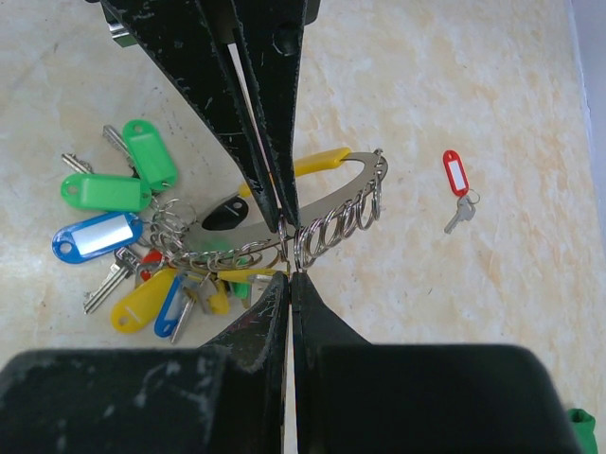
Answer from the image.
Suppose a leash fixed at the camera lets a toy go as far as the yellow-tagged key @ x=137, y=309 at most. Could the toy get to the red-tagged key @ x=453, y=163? No
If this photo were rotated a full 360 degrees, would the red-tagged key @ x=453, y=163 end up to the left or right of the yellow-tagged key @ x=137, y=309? Right
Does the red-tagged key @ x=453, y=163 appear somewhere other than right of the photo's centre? No
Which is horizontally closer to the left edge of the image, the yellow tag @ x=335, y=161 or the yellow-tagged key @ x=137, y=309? The yellow-tagged key
